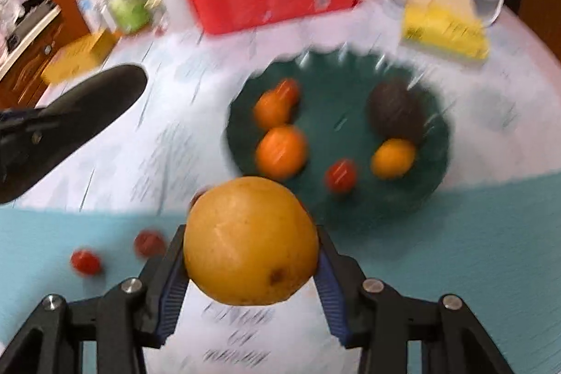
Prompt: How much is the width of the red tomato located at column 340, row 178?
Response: 1.1 inches

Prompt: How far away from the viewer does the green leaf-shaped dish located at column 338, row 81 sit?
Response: 12.7 inches

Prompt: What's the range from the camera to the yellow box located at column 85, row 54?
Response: 19.4 inches

